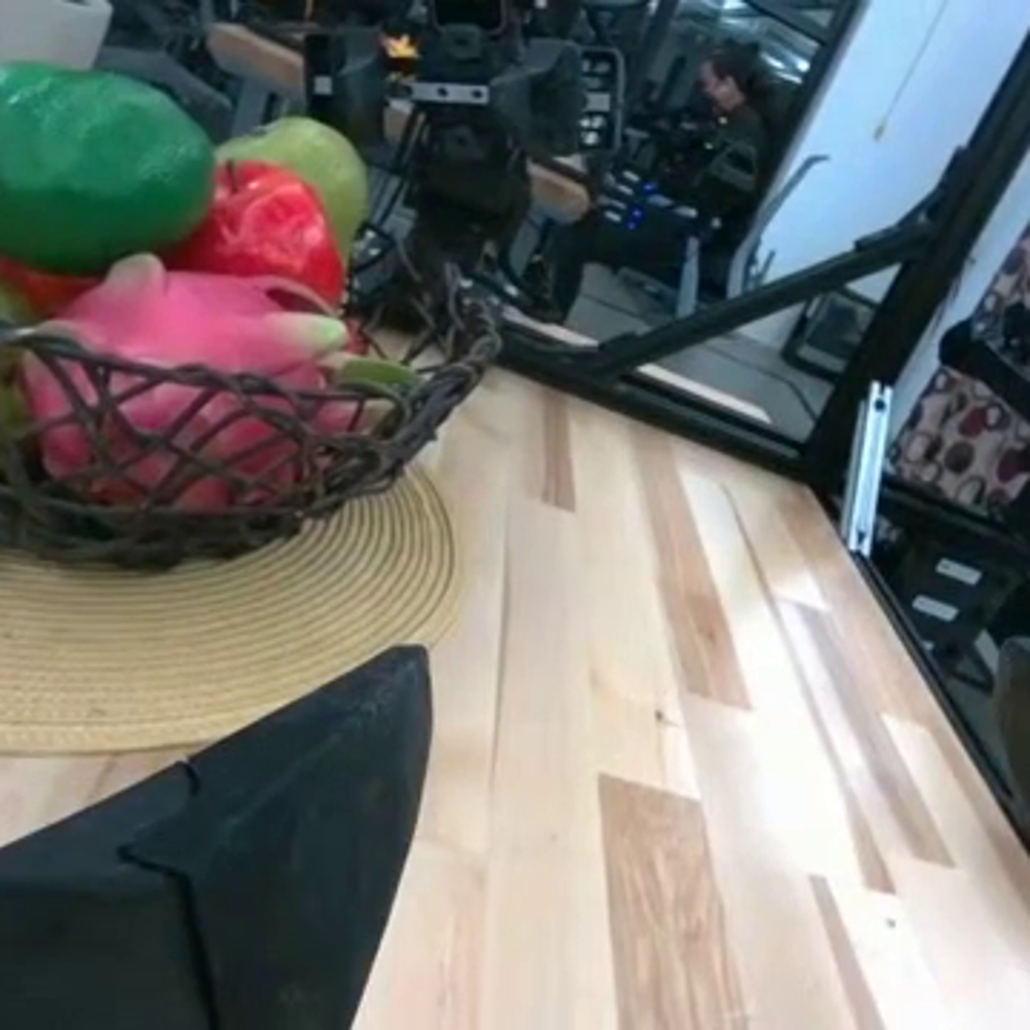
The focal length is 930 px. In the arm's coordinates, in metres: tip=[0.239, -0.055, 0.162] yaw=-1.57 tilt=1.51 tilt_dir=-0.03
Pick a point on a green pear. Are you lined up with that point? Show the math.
Green pear: at (293, 144)
Going straight down, the gripper lands: below the picture
Error right in the picture ≈ -0.177 m
Error up in the picture ≈ 0.380 m
Picture right, in the arm's axes = (cos(yaw), sin(yaw)) = (cos(-1.57), sin(-1.57)) = (0.001, -1.000)
Picture up, in the arm's axes = (-sin(yaw), cos(yaw)) = (1.000, 0.001)
Move = error right × picture right + error up × picture up = -0.177 × (0.001, -1.000) + 0.380 × (1.000, 0.001) = (0.380, 0.177) m
Goal = tip + move = (0.239, -0.055) + (0.380, 0.177) = (0.619, 0.122) m
Length of the move = √(0.380² + 0.177²) = 0.419 m
Lined up (within 0.02 m)? 0.419 ≥ 0.02, so no
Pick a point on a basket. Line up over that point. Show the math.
Basket: at (307, 467)
Going straight down, the gripper lands: below the picture
Error right in the picture ≈ -0.090 m
Error up in the picture ≈ 0.208 m
Picture right, in the arm's axes = (cos(yaw), sin(yaw)) = (cos(-1.57), sin(-1.57)) = (0.001, -1.000)
Picture up, in the arm's axes = (-sin(yaw), cos(yaw)) = (1.000, 0.001)
Move = error right × picture right + error up × picture up = -0.090 × (0.001, -1.000) + 0.208 × (1.000, 0.001) = (0.208, 0.090) m
Goal = tip + move = (0.239, -0.055) + (0.208, 0.090) = (0.447, 0.035) m
Length of the move = √(0.208² + 0.090²) = 0.227 m
Already lined up (within 0.02 m)? 0.227 ≥ 0.02, so no
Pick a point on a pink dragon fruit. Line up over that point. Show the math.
Pink dragon fruit: at (173, 319)
Going straight down, the gripper lands: below the picture
Error right in the picture ≈ -0.145 m
Error up in the picture ≈ 0.206 m
Picture right, in the arm's axes = (cos(yaw), sin(yaw)) = (cos(-1.57), sin(-1.57)) = (0.001, -1.000)
Picture up, in the arm's axes = (-sin(yaw), cos(yaw)) = (1.000, 0.001)
Move = error right × picture right + error up × picture up = -0.145 × (0.001, -1.000) + 0.206 × (1.000, 0.001) = (0.206, 0.145) m
Goal = tip + move = (0.239, -0.055) + (0.206, 0.145) = (0.445, 0.090) m
Length of the move = √(0.206² + 0.145²) = 0.252 m
Already lined up (within 0.02 m)? 0.252 ≥ 0.02, so no
